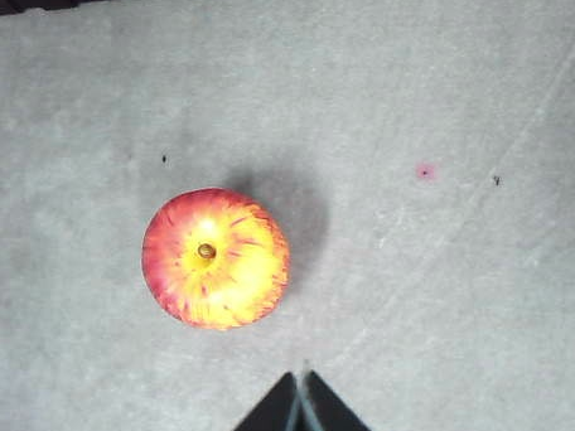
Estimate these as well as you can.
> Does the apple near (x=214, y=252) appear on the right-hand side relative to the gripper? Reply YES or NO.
NO.
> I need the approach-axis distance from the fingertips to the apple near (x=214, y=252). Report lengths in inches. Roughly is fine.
Roughly 6 in.
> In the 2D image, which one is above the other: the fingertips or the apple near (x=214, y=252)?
The apple near (x=214, y=252).
